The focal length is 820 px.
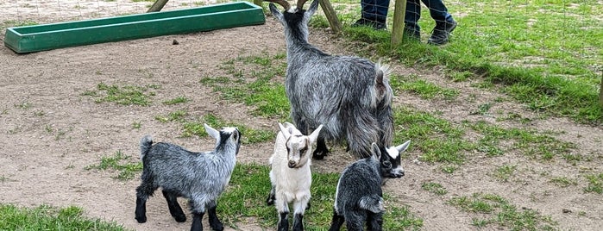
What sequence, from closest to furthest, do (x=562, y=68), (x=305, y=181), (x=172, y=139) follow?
(x=305, y=181) → (x=172, y=139) → (x=562, y=68)

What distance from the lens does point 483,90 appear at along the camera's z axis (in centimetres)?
785

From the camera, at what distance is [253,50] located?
30.4 ft

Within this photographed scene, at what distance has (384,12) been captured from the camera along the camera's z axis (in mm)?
9969

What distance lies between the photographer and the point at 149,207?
5.21 metres

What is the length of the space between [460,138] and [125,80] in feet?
11.2

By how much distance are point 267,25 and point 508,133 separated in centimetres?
446

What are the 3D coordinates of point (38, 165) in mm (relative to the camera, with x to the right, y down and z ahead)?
(-1901, 365, 5902)

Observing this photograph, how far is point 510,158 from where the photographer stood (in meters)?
6.24

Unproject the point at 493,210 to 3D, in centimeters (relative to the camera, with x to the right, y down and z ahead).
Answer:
(124, 62, 529)

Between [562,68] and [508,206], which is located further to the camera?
[562,68]

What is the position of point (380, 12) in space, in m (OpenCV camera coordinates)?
(0.97, -1.26, 9.98)

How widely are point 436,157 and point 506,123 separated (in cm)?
111

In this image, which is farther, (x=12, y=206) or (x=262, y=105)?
(x=262, y=105)

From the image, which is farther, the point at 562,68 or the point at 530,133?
the point at 562,68

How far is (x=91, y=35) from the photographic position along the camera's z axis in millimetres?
9352

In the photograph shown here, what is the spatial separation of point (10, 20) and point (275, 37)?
11.5 ft

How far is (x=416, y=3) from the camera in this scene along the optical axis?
9477 mm

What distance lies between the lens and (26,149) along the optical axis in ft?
20.5

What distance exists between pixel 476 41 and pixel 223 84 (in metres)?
3.12

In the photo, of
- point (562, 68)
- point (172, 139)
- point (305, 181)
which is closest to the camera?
point (305, 181)

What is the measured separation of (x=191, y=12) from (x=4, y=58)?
241cm

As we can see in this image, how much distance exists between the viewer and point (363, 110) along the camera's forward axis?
5520mm
